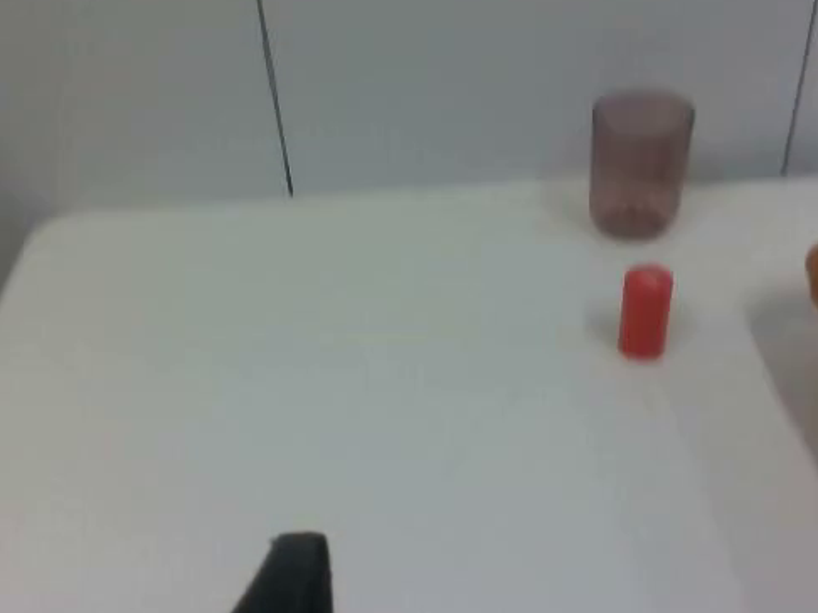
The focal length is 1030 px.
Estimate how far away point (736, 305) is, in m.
0.710
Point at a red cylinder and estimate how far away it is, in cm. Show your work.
Pixel: (645, 312)
Endpoints: (622, 309), (669, 314)
Size in the image = sqrt((669 - 622)**2 + (314 - 309)**2) = 47 px
Actual size ~ 2.9 cm
Depth = focal length * actual size / size in the image = 1030 * 2.9 / 47 = 63.6 cm
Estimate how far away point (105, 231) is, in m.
0.859
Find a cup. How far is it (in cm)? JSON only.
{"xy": [642, 164], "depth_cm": 73.9}
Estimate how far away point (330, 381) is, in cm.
68.2
